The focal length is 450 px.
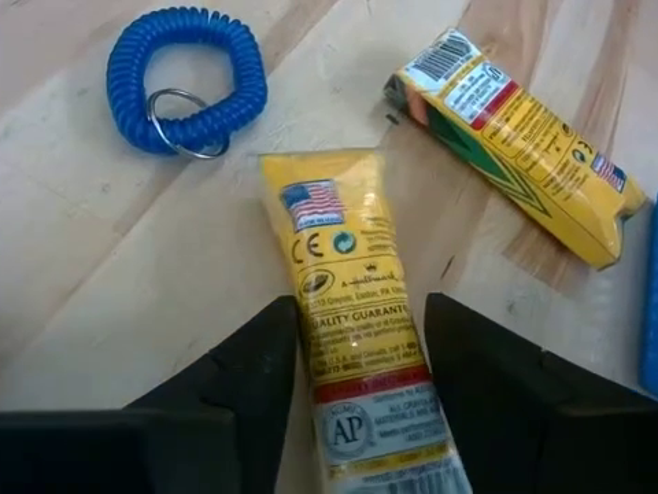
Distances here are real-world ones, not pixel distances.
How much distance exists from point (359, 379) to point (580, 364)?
0.285 ft

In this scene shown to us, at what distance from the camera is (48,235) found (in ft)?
0.355

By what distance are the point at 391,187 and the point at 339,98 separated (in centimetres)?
3.8

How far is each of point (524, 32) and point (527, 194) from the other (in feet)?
0.345

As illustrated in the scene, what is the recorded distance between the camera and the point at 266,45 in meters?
0.155

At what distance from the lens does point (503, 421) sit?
0.226 ft

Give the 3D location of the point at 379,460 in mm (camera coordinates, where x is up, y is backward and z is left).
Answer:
(-43, -91, -10)

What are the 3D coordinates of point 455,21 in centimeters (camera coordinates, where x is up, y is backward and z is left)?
(10.0, -19.5, -5.6)

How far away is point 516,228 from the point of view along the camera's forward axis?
6.11 inches

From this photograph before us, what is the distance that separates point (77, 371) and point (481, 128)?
13.3 centimetres

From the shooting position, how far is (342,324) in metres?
0.096

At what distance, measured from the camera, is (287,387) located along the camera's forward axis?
93 mm

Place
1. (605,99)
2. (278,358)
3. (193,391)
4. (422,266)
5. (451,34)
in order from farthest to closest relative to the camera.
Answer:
(605,99), (451,34), (422,266), (278,358), (193,391)

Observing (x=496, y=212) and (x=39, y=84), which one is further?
(x=496, y=212)

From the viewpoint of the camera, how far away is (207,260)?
0.387 ft

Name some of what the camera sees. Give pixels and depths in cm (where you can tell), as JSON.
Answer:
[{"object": "blue ring", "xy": [188, 80]}, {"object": "yellow packet", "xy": [351, 330], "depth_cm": 9.6}]

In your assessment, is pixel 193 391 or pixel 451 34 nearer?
pixel 193 391

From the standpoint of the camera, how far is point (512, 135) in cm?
14.5
